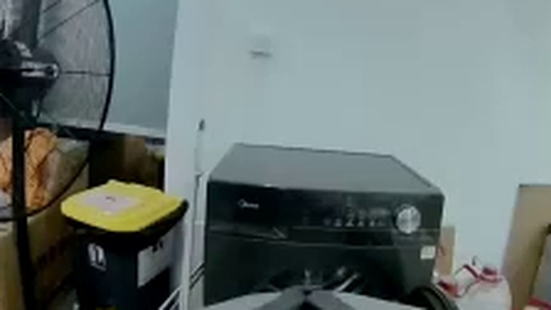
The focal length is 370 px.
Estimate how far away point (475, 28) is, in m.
1.586
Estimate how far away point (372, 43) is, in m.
1.555
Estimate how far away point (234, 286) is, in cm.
85.2
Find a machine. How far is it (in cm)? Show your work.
Location: (321, 210)
Endpoints: (206, 224), (439, 229)
Apparent size = √((439 - 206)² + (229 - 224)²) = 233 px
Real size ≈ 56.9 cm
Distance from the camera = focal length × real size / apparent size = 370 × 56.9 / 233 = 90.4 cm
